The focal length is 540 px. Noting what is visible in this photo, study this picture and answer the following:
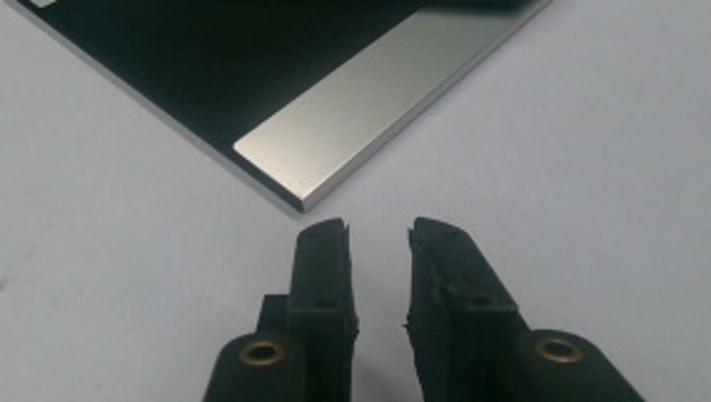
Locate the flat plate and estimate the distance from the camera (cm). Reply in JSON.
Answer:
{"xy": [305, 63], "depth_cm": 18.5}

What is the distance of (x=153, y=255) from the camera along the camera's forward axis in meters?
0.14

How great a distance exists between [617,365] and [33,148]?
6.74 inches

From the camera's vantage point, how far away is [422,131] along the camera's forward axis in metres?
0.17

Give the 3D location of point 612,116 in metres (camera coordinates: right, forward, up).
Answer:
(0.084, 0.182, 0.028)

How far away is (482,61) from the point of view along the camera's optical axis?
19.4 cm

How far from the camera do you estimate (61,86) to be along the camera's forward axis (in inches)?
6.94

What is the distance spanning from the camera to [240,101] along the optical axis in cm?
17.2

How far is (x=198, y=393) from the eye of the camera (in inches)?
4.66

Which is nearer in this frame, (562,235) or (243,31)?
(562,235)

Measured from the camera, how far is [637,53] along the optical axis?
203 mm

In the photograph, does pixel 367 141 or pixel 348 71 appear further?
pixel 348 71

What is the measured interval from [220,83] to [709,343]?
0.511ft

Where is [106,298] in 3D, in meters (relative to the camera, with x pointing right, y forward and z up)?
(-0.062, 0.131, -0.024)

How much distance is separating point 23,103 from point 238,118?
7.1cm

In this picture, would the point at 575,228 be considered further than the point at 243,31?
No

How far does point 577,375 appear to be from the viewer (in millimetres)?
63

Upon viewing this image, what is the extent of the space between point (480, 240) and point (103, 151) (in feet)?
0.37
